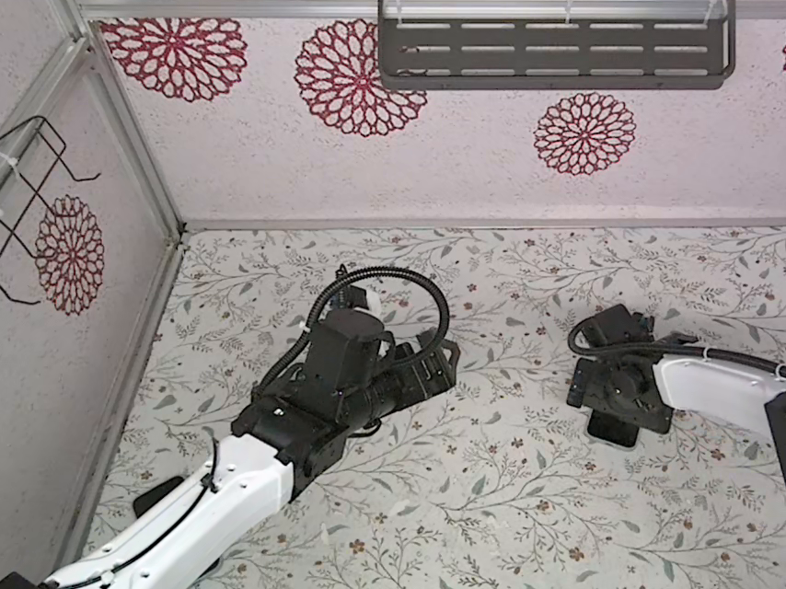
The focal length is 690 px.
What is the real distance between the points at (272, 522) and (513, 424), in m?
0.352
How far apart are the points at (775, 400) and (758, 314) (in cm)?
61.0
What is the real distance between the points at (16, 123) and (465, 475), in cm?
71.4
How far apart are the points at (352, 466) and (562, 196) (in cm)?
61.0
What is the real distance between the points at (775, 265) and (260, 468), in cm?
96.3
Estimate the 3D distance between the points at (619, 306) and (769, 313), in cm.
43.2
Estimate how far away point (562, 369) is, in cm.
104.9
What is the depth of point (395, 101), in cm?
108.5
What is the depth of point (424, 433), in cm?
98.2
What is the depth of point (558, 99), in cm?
109.5
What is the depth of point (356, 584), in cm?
84.5
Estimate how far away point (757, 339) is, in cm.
108.7
